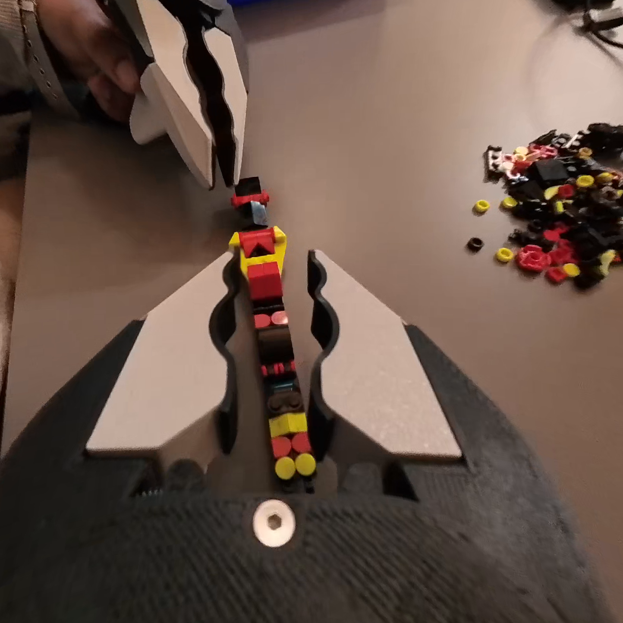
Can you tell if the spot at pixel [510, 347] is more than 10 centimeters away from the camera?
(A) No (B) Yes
B
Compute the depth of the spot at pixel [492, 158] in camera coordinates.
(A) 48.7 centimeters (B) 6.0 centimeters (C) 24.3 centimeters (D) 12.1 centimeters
C
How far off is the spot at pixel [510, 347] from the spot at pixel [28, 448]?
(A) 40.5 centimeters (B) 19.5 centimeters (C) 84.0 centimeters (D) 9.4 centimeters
B
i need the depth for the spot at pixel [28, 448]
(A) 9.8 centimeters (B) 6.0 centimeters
B
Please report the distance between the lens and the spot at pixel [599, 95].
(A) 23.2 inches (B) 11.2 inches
B
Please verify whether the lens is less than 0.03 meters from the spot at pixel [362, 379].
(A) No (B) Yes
A
